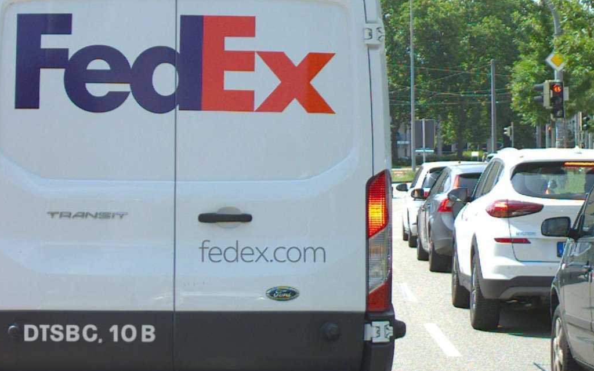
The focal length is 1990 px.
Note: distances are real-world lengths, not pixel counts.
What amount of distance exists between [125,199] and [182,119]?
43 centimetres

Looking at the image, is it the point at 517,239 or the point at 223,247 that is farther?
the point at 517,239

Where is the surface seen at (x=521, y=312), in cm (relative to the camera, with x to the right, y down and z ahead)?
(201, 113, 1780)

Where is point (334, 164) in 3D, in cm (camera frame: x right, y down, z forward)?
(16, -9, 873)

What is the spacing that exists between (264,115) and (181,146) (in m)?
0.39

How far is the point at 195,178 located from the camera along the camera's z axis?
8.69m

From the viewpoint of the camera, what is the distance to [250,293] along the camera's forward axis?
8.61 m

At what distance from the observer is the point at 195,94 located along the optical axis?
870 centimetres

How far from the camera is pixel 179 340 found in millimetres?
8614

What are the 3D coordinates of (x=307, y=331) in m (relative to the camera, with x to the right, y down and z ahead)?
(0.05, 0.63, 8.63)

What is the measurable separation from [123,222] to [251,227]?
56cm

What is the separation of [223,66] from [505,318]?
372 inches

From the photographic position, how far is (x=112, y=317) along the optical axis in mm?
8635

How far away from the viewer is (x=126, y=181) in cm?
869

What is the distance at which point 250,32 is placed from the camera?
345 inches

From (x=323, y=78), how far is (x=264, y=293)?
3.19 ft

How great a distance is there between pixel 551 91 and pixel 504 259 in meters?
35.9

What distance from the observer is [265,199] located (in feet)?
28.5

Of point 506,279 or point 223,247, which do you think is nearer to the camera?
point 223,247

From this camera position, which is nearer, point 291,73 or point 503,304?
point 291,73

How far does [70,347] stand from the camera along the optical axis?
8675mm
